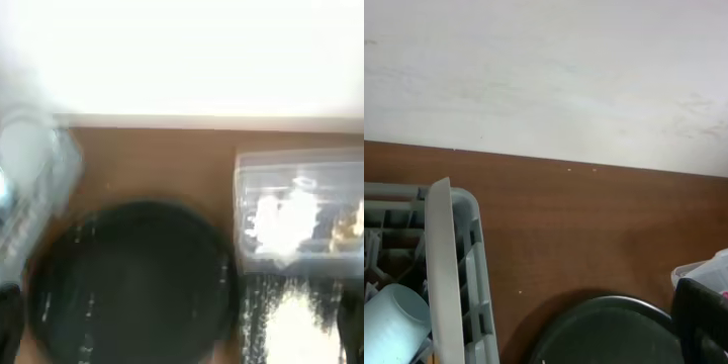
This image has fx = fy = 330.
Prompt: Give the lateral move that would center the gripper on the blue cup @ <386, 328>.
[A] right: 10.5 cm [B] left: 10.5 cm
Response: B

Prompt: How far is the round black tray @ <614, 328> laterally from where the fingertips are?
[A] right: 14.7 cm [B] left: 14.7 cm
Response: A

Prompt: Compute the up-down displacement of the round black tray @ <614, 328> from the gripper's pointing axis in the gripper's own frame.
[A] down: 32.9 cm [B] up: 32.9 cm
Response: A

